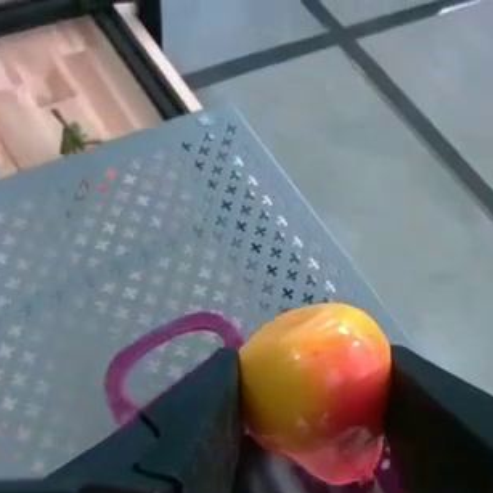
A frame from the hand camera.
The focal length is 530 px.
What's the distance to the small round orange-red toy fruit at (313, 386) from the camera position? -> 0.089 meters
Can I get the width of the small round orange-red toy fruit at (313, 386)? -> 0.027 meters
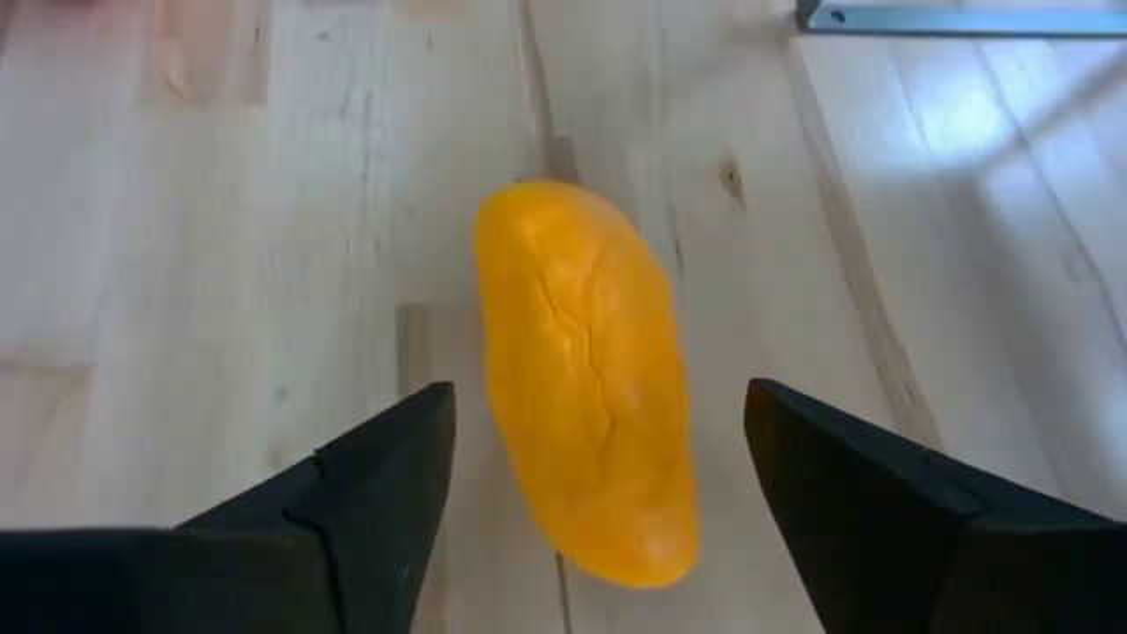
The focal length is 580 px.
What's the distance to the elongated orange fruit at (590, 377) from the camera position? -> 0.137 meters
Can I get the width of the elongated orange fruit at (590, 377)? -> 0.052 meters
